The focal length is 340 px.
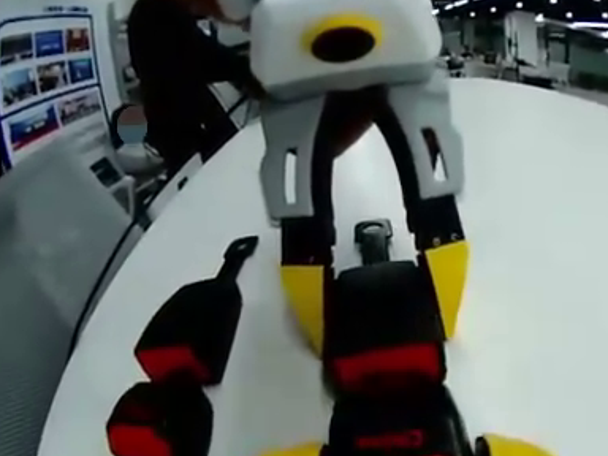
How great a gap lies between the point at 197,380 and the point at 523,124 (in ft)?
2.068

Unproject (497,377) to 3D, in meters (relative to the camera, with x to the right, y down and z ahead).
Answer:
(0.085, 0.066, 0.120)

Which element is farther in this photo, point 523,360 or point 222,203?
point 222,203

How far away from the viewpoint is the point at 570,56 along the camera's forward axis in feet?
12.705

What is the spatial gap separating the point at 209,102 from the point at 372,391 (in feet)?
3.744

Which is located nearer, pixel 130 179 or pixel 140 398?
pixel 140 398

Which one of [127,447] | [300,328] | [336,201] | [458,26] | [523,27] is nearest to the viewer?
[127,447]

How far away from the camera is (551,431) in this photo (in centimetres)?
8.7

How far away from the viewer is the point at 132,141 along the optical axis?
173.3 centimetres

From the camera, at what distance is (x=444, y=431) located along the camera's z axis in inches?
3.39

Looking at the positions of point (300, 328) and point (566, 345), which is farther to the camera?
point (300, 328)

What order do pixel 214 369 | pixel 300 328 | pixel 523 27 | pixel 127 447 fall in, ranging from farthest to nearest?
pixel 523 27
pixel 300 328
pixel 214 369
pixel 127 447

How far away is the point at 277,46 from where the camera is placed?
120 millimetres

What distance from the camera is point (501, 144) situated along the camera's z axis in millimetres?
401

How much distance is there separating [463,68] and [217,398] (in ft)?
20.860

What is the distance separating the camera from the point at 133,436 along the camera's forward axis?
0.376 ft

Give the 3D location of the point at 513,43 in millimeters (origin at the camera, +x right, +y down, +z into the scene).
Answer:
(3330, -3566, 4489)

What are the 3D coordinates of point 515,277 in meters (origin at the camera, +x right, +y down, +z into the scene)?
(0.127, 0.027, 0.172)

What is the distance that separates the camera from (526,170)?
311mm

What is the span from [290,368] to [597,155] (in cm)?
47.9

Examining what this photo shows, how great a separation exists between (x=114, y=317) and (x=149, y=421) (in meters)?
0.176

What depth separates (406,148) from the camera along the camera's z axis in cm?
14.7

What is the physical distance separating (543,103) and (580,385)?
35.73 inches
